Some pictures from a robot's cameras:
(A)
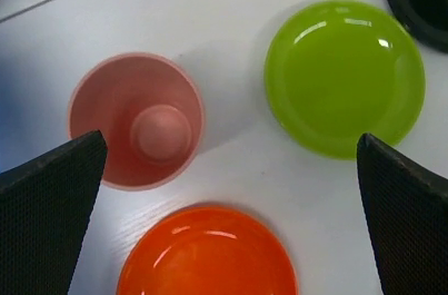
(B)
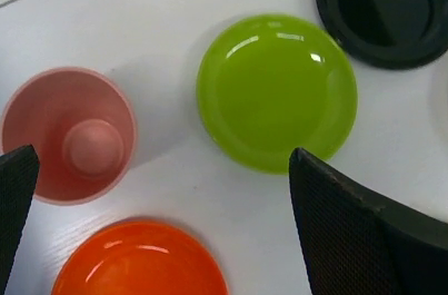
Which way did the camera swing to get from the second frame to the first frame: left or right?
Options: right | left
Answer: left
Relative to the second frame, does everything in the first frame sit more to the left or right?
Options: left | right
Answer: right
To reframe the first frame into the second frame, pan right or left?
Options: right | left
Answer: right
